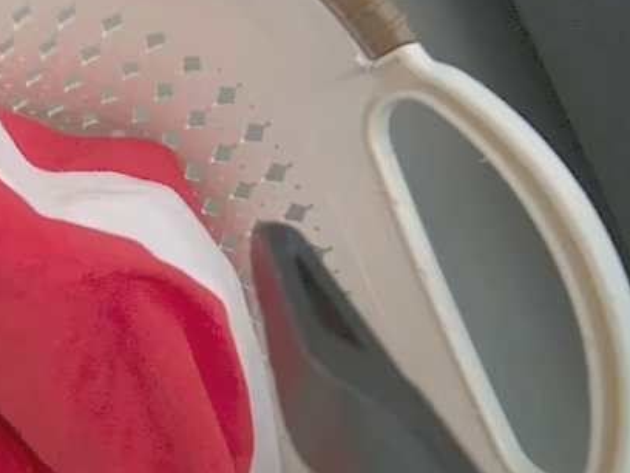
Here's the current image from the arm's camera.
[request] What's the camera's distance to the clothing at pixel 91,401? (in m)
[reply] 0.169
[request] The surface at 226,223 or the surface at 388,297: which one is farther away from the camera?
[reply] surface at 226,223
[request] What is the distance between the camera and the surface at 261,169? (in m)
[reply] 0.214
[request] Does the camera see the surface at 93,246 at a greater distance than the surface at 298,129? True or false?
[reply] false
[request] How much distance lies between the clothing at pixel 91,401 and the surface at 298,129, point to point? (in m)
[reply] 0.087
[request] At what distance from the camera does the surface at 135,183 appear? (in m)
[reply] 0.206
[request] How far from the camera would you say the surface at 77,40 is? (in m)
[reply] 0.201
